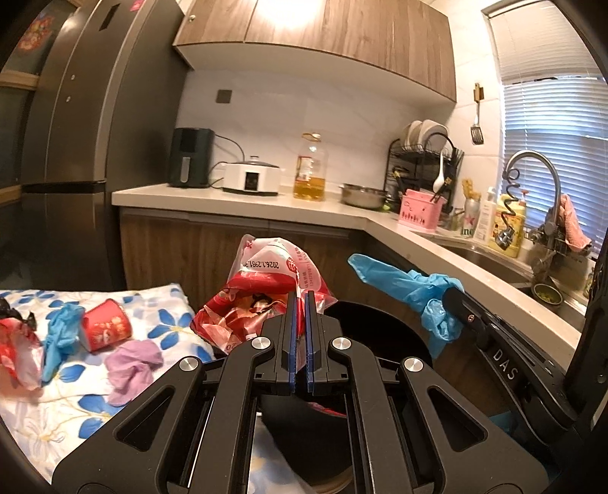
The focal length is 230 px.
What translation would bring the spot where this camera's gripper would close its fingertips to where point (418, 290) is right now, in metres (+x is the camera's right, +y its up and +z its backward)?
(0.097, -0.005, -0.041)

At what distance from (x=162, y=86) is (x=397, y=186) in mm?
1445

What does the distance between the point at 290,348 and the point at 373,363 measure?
0.032 meters

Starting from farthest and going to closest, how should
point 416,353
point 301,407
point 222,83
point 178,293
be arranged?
point 222,83, point 178,293, point 416,353, point 301,407

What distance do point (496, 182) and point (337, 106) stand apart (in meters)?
0.967

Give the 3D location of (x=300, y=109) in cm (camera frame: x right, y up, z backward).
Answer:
(-0.8, 76.8, -118.3)

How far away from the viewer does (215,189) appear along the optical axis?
1.037m

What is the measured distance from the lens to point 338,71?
0.980m

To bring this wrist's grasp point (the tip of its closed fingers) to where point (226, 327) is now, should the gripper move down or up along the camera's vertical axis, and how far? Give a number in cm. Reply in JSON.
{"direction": "down", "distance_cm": 2.0}

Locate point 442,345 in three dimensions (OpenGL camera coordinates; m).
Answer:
(0.118, -0.086, -0.153)

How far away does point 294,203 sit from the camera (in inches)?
34.26

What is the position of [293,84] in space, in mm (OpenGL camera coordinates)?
(-44, 925, -1132)

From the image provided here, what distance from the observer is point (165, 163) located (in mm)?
1081

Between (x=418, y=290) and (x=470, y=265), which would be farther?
(x=470, y=265)

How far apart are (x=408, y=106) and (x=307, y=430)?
1.675 metres

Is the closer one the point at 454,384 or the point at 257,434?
the point at 257,434

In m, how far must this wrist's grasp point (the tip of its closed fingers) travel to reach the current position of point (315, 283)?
0.018

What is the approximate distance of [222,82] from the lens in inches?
42.17

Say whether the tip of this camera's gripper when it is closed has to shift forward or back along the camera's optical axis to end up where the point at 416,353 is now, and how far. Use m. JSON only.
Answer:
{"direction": "forward", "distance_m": 0.140}

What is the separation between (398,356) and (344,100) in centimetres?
136.5

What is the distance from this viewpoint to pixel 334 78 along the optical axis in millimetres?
1087

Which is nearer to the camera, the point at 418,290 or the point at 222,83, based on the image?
the point at 418,290

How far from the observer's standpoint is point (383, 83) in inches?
39.43

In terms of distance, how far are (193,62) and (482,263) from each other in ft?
5.585

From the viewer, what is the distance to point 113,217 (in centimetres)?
68.5

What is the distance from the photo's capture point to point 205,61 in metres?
0.907

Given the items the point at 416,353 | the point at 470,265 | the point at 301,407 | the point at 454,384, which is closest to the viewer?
the point at 301,407
